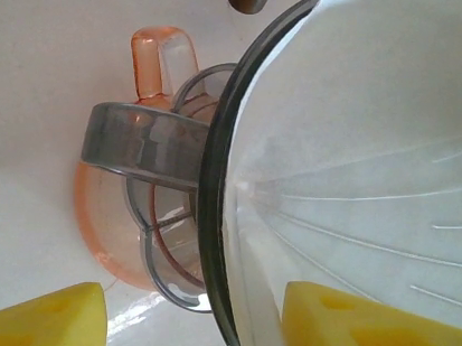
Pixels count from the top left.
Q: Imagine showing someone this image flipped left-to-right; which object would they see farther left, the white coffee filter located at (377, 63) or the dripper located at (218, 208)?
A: The white coffee filter.
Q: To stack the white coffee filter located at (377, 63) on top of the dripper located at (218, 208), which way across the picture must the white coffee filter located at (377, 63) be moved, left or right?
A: Left.
